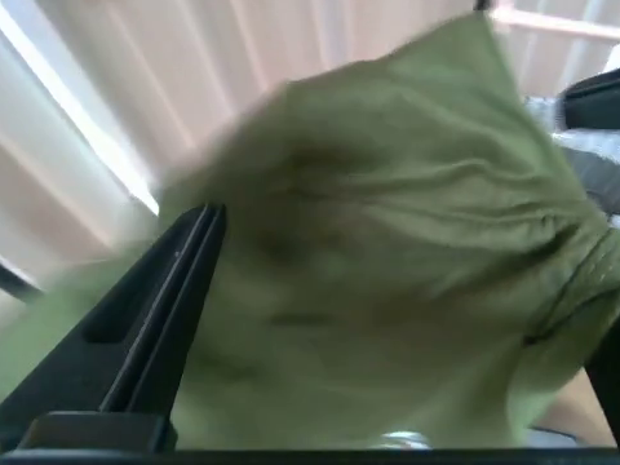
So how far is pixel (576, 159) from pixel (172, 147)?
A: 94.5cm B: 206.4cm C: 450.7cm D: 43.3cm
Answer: A
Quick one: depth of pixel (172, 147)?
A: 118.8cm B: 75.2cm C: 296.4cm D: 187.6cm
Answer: B
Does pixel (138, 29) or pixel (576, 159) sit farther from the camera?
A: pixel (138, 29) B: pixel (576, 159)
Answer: B
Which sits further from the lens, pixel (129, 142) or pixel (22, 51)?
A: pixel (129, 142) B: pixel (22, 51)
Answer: A
